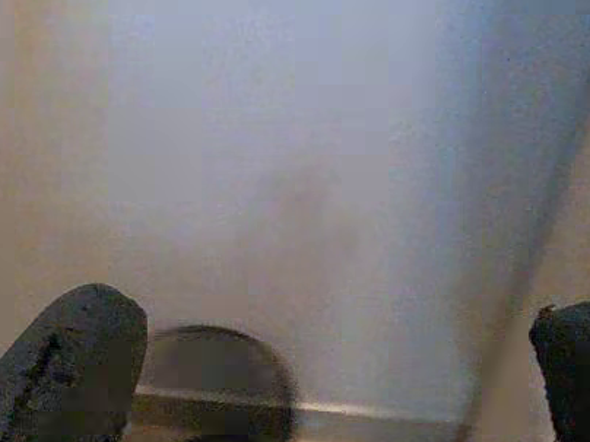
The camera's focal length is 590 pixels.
Prompt: Could you figure out which of the point at (307, 372) and the point at (155, 95) is farther away? Reply in plain English.
Response: My answer is the point at (307, 372).

Prompt: Which is nearer in depth, the point at (164, 24) or the point at (100, 407)? Reply in plain English.
Response: I'd say the point at (100, 407).

Prompt: Tell which is farther away: the point at (451, 12) or the point at (412, 432). Reply in plain English.
Response: It would be the point at (412, 432).

Prompt: What distance separates the point at (381, 241) from the camera? A rough figure will do. Reply in plain English.
Response: Estimated at 59 centimeters.

Prompt: Can you estimate how far the point at (100, 407) is from the point at (451, 12)? A rough figure will do. Reply in plain English.
Response: Just about 44 centimeters.

Prompt: Find the distance between the point at (412, 432) and the point at (307, 372). A rough figure will do. Reply in plain English.
Response: Straight line: 18 centimeters.

